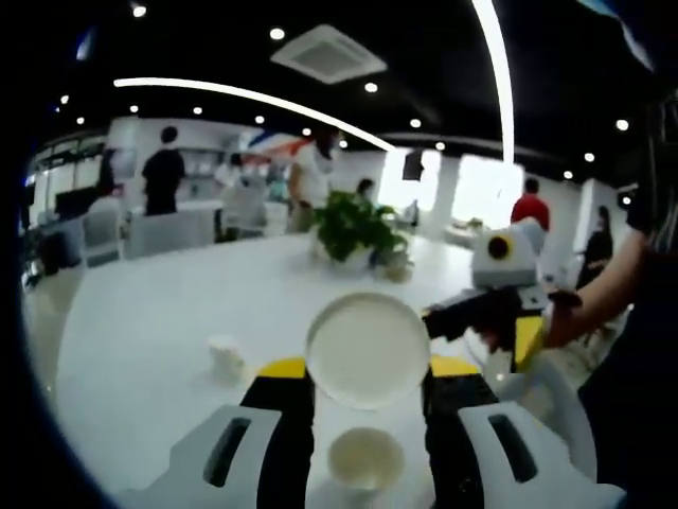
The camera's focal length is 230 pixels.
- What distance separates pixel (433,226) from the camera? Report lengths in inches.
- 211.7in
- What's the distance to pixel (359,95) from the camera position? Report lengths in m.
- 3.301m
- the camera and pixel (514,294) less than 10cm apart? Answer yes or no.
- No
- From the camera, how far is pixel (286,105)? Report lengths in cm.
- 306.0cm
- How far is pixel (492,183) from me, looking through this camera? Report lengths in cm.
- 444.3cm
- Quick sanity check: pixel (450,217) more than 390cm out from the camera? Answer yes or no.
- Yes
